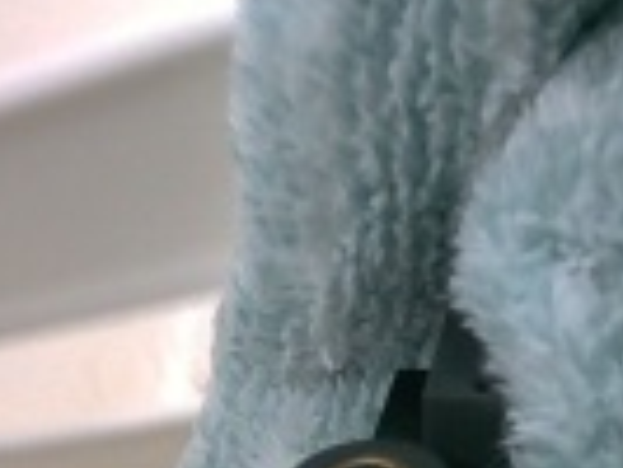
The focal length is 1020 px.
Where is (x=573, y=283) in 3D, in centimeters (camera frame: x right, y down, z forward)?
(1.8, 0.3, 6.8)

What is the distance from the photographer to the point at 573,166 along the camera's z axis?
0.067 meters

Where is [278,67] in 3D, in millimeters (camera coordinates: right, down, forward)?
(-2, -12, 74)

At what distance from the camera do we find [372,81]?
0.072m

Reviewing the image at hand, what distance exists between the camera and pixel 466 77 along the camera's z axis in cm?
7.0

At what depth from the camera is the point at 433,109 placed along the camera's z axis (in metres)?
0.072

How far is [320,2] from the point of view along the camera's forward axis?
0.230 ft

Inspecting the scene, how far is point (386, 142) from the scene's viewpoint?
7.4 centimetres

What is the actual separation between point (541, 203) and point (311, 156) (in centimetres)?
1.8

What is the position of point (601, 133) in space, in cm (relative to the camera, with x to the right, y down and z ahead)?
(1.9, -0.7, 6.5)

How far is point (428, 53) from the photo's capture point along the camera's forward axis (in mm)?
70

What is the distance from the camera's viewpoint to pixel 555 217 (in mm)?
68

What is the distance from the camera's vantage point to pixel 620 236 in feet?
0.216

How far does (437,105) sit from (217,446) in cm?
4.4
